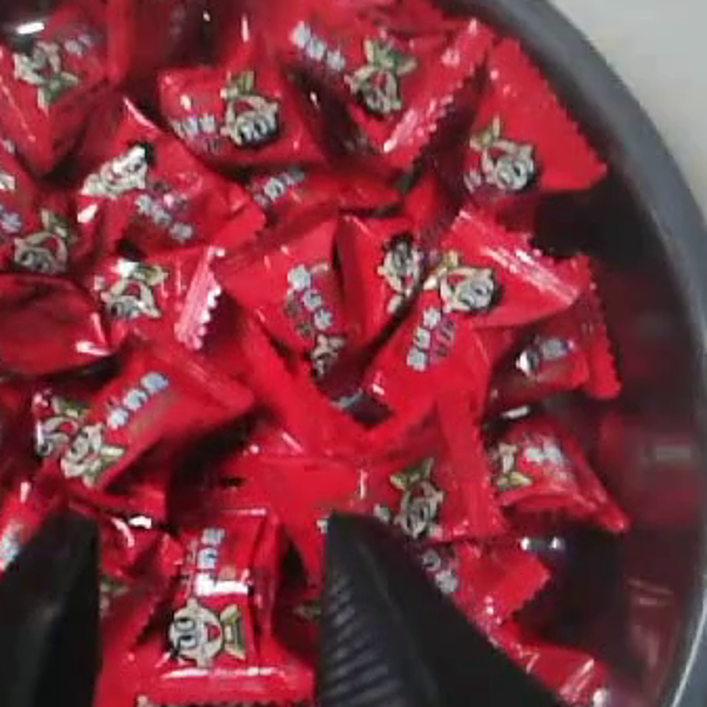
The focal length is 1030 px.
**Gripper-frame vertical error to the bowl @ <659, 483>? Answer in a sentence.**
In the tool frame, the vertical correction needed to align with the bowl @ <659, 483> is 28 millimetres down.

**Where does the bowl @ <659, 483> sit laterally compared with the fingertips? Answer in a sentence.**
Laterally, the bowl @ <659, 483> lies away from the gripper tips by 86 millimetres right.

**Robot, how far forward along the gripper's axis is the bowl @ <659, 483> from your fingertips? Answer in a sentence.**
Only counting the approach direction, the bowl @ <659, 483> is forward of the fingertip plane by 72 millimetres.

